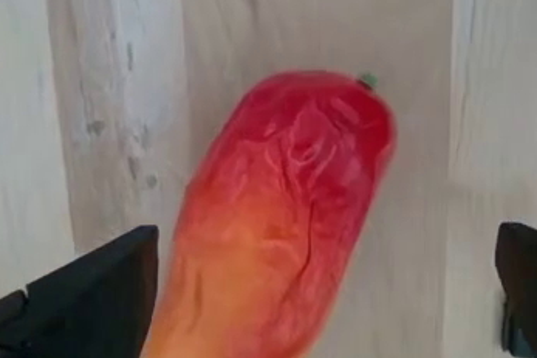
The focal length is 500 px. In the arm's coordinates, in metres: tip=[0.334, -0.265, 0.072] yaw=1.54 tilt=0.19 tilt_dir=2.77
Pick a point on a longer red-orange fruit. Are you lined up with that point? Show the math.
Longer red-orange fruit: pixel (280, 189)
Spot straight below the gripper: (309, 205)
Error right in the image ≈ -0.008 m
Error up in the image ≈ 0.004 m
Image right, in the arm's axes = (cos(yaw), sin(yaw)) = (cos(1.54), sin(1.54)) = (0.031, 1.000)
Image up, in the arm's axes = (-sin(yaw), cos(yaw)) = (-1.000, 0.031)
Move = error right × image right + error up × image up = -0.008 × (0.031, 1.000) + 0.004 × (-1.000, 0.031) = (-0.004, -0.008) m
Goal = tip + move = (0.334, -0.265) + (-0.004, -0.008) = (0.330, -0.273) m
Distance to move = √((-0.004)² + (-0.008)²) = 0.009 m
Lined up (within 0.02 m)? 0.009 < 0.02, so yes
